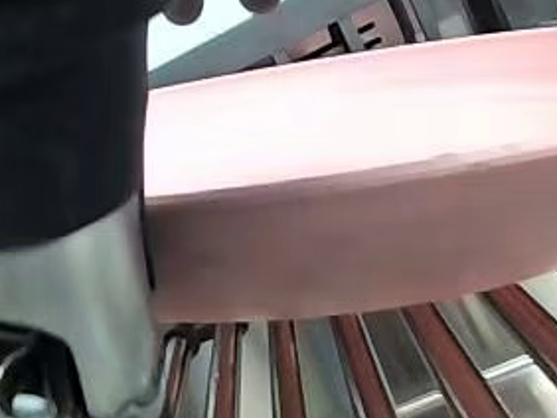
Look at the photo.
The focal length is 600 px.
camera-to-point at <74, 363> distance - 6.4 cm.
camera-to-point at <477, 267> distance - 8.4 cm.
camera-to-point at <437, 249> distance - 8.0 cm.
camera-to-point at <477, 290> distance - 8.6 cm.
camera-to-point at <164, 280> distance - 7.7 cm.
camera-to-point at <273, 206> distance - 7.2 cm.
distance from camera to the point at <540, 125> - 18.8 cm.
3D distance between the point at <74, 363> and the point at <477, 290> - 5.4 cm.
